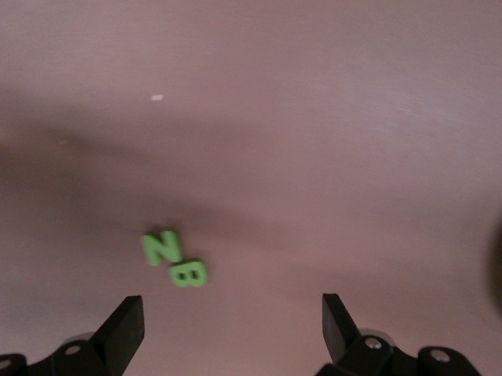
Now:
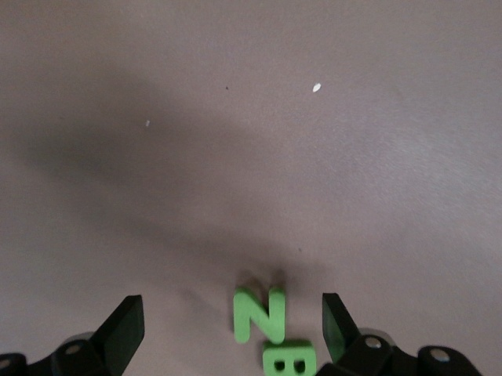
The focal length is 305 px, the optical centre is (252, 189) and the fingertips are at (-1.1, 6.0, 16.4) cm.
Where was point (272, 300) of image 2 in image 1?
[167, 235]
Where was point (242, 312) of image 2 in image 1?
[151, 248]
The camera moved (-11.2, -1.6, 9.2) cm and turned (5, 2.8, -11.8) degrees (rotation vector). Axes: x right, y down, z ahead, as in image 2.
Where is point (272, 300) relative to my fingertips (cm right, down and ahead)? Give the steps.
In image 1: (167, 235)
Lens distortion: small
Corrected for the turn = (167, 235) rotated by (-5, -2.8, 11.8) degrees = (139, 243)
Parallax in x = 139 - 272 = -133 px
Pixels from centre = 139 - 252 = -113 px
Depth = (focal length * move right - pixels from centre * move ahead) / parallax = (305 * (-11.2) - (-113) * 9.2) / (-133) = (-3416 - (-1039.6)) / (-133) = -2376.4 / (-133) = 17.9 cm
Right of the camera = (x - centre x) * depth / focal length = (272 - 252) * 17.9 / 305 = 1.2 cm
Down from the camera = (y - centre y) * depth / focal length = (300 - 189) * 17.9 / 305 = 6.5 cm
Offset = (right, down, depth) - fingertips = (1.2, 6.5, 17.9) - (-1.1, 6.0, 16.4) = (2.3, 0.5, 1.5) cm
Would closing now pinch that exact spot? maybe
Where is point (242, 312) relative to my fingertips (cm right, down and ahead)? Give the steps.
In image 1: (151, 248)
Lens distortion: small
Corrected for the turn = (151, 248) rotated by (-5, -2.8, 11.8) degrees = (119, 253)
Parallax in x = 119 - 242 = -123 px
Pixels from centre = 119 - 252 = -133 px
Depth = (focal length * move right - pixels from centre * move ahead) / parallax = (305 * (-11.2) - (-133) * 9.2) / (-123) = (-3416 - (-1223.6)) / (-123) = -2192.4 / (-123) = 17.8 cm
Right of the camera = (x - centre x) * depth / focal length = (242 - 252) * 17.8 / 305 = -0.6 cm
Down from the camera = (y - centre y) * depth / focal length = (312 - 189) * 17.8 / 305 = 7.2 cm
Offset = (right, down, depth) - fingertips = (-0.6, 7.2, 17.8) - (-1.1, 6.0, 16.4) = (0.5, 1.2, 1.4) cm
Would closing now pinch that exact spot? maybe
